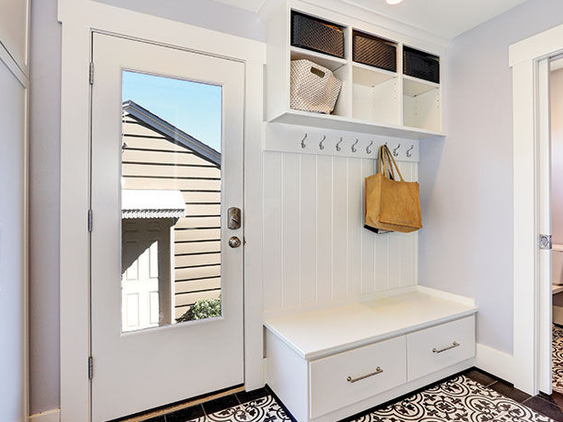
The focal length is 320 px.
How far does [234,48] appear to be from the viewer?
183 cm

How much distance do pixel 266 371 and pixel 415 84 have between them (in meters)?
2.10

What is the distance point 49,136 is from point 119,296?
2.72ft

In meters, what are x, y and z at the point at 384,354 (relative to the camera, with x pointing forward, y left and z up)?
(1.75, -0.55, -0.77)

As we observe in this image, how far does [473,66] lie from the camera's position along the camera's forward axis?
2170mm

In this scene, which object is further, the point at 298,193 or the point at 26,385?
the point at 298,193

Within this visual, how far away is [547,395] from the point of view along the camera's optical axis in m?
1.90

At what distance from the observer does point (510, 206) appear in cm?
199

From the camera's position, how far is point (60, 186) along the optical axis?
1.46m

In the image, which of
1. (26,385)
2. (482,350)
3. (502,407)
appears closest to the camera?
(26,385)

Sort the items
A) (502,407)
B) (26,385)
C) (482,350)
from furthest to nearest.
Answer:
(482,350), (502,407), (26,385)

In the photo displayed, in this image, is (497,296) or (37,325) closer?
(37,325)

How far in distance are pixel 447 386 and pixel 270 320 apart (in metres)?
1.14

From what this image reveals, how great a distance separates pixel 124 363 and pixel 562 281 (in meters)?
3.54

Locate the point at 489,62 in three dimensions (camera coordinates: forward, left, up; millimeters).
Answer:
(2088, -1305, 935)

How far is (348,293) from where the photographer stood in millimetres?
2217

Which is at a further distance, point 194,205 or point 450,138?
point 450,138

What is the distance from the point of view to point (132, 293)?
1.63 metres

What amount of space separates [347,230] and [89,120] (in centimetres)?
163

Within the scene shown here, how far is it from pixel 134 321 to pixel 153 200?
62 cm

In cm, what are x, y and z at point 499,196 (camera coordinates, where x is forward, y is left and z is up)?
(204, -133, 9)

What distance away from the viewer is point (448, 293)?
91.9 inches

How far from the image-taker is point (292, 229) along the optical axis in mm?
2008
